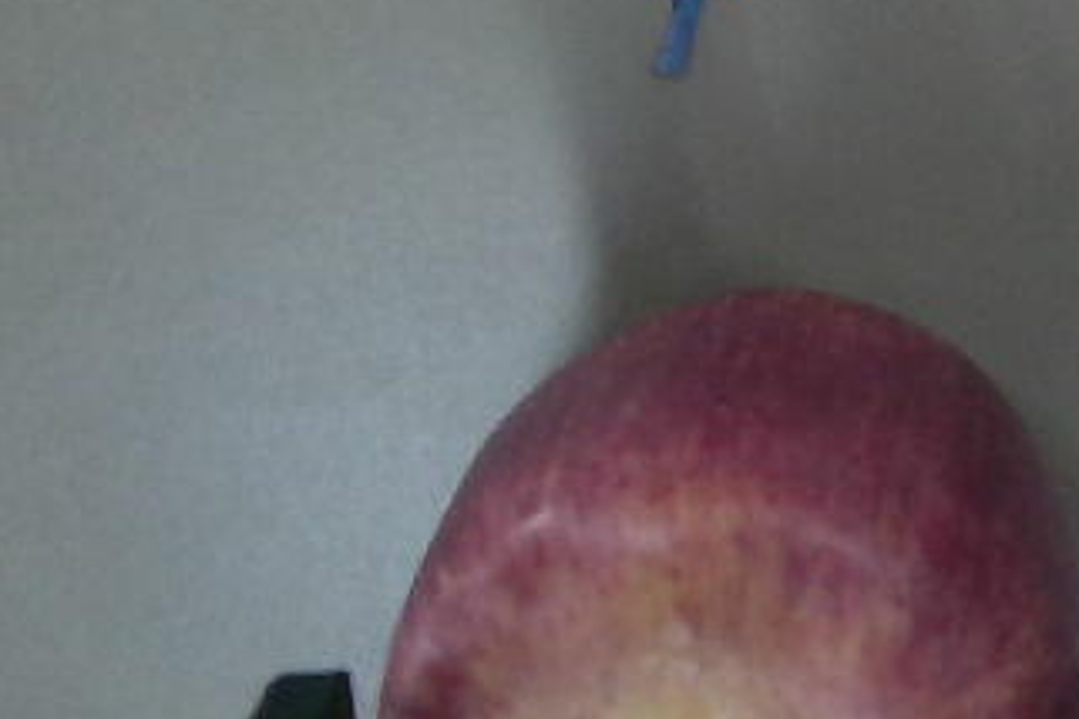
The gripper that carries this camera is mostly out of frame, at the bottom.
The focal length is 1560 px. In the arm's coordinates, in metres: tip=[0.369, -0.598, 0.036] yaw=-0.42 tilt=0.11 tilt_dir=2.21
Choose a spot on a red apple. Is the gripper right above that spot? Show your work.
Red apple: pixel (741, 677)
Spot straight below the gripper: (821, 700)
Offset right in the picture: about -0.006 m
Offset up in the picture: about 0.013 m
Picture right, in the arm's axes = (cos(yaw), sin(yaw)) = (cos(-0.42), sin(-0.42)) = (0.913, -0.408)
Picture up, in the arm's axes = (-sin(yaw), cos(yaw)) = (0.408, 0.913)
Move = offset right * picture right + offset up * picture up = -0.006 * (0.913, -0.408) + 0.013 * (0.408, 0.913) = (0.000, 0.014) m
Goal = tip + move = (0.369, -0.598) + (0.000, 0.014) = (0.369, -0.584) m
Distance to move = sqrt(0.000^2 + 0.014^2) = 0.014 m
Lined up (within 0.02 m)? 0.014 < 0.02, so yes
